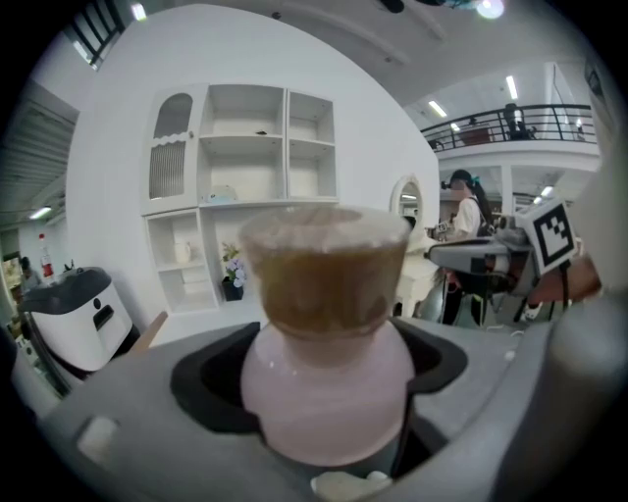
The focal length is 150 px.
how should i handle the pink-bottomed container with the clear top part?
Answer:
grip gently and keep it upright
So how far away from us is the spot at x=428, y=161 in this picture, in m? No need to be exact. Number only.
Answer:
1.48
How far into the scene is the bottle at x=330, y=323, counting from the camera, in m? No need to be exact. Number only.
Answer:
0.05
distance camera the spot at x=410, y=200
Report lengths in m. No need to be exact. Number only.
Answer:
1.43
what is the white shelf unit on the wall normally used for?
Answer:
storing and displaying things
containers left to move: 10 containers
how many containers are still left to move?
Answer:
10 containers
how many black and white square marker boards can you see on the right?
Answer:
there is one marker board.
